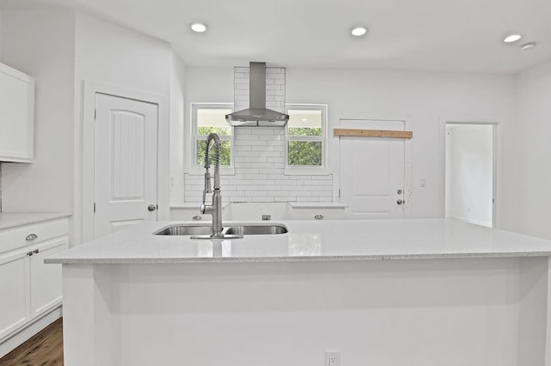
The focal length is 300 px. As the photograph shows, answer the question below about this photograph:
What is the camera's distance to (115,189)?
2981mm

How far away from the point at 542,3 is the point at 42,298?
4.90 m

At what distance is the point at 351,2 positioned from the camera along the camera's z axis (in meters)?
2.65

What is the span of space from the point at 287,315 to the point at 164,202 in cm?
235

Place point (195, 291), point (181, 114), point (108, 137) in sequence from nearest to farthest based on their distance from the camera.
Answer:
point (195, 291)
point (108, 137)
point (181, 114)

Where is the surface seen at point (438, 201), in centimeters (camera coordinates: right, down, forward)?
(240, 27, 437)

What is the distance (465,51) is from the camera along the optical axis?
12.1 ft

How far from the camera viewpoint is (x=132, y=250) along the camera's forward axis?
1.29m

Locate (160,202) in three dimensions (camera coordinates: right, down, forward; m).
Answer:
(-1.29, 0.21, 3.31)

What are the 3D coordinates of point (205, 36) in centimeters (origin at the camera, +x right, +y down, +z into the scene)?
(-78, -163, 329)

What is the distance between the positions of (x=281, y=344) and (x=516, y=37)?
403 cm

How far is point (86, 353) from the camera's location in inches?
47.1

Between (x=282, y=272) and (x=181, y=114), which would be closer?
(x=282, y=272)

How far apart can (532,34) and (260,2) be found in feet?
9.79

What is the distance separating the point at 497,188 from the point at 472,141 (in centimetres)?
161

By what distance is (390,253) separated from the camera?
126cm

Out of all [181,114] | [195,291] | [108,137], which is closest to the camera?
[195,291]

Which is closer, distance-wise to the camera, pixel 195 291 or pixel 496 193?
pixel 195 291

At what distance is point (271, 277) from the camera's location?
1.43m

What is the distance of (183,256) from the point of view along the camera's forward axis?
1211 millimetres

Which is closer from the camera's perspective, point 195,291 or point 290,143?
point 195,291

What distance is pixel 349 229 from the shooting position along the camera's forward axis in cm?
182

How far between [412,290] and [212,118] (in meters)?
3.47
